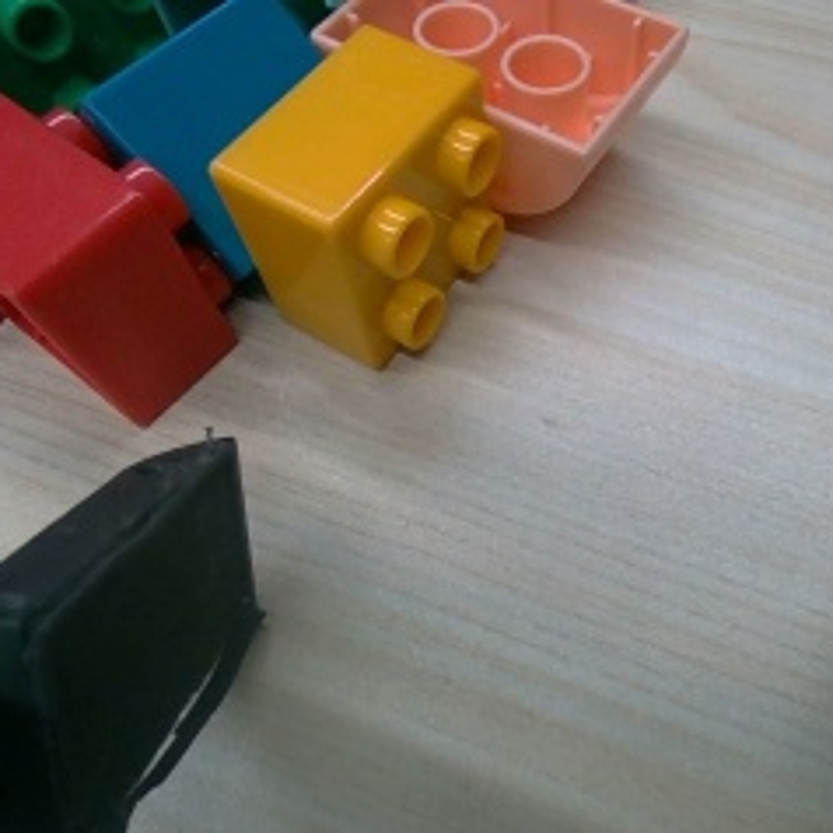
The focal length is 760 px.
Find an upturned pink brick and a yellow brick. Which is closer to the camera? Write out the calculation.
Upturned pink brick: at (526, 82), depth ~ 11.6 cm
Yellow brick: at (362, 194), depth ~ 8.8 cm
Depths: 8.8 < 11.6
Closer to the camera: yellow brick
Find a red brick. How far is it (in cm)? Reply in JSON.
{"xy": [54, 246], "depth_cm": 8.5}
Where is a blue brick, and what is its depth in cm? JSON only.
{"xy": [201, 96], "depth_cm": 10.2}
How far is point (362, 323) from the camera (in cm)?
10.3
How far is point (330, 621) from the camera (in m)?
0.10
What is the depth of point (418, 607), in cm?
9.8
